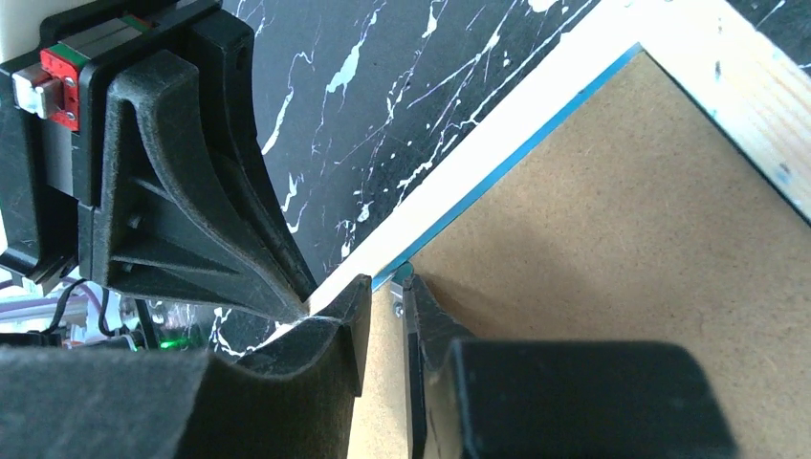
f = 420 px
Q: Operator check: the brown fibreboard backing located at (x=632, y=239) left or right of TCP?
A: For the brown fibreboard backing located at (x=632, y=239), it's right.
